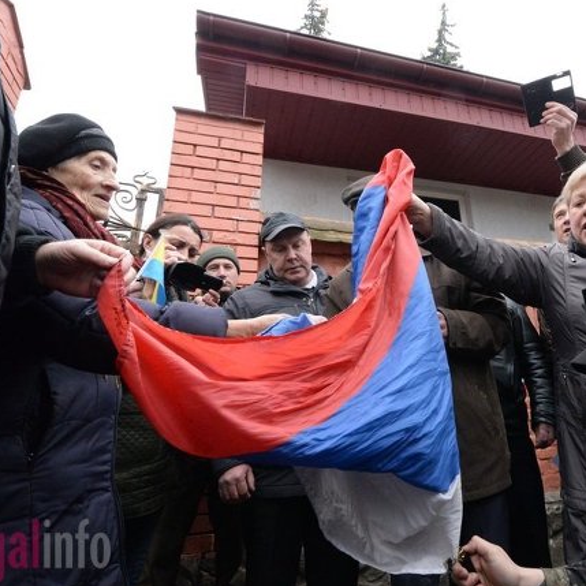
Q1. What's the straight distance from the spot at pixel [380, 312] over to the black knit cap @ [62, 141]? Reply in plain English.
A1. About 0.84 metres apart.

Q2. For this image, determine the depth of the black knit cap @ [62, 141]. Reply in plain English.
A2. Estimated at 1.45 metres.

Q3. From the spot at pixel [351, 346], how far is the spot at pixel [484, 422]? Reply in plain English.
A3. It's about 0.51 metres.

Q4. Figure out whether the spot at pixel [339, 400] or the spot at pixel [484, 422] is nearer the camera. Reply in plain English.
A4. The spot at pixel [339, 400] is closer.

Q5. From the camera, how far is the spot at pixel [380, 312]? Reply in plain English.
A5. 1.64 metres or so.

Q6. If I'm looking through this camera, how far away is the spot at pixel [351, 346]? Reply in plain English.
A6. Roughly 1.56 metres.

